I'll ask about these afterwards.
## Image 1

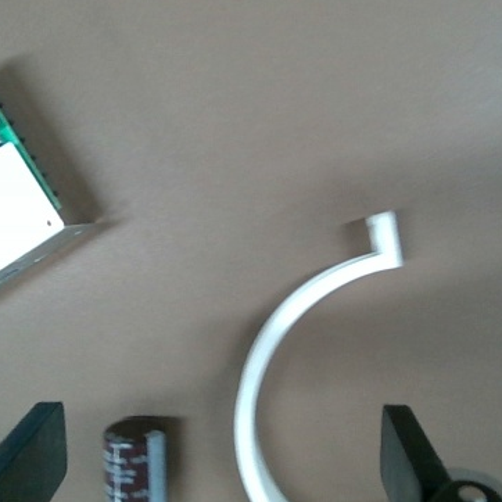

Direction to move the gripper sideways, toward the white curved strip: right.
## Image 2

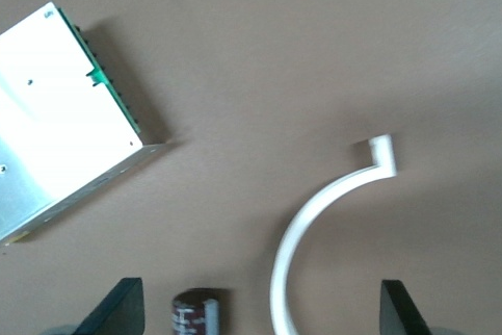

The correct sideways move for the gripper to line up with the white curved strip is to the right.
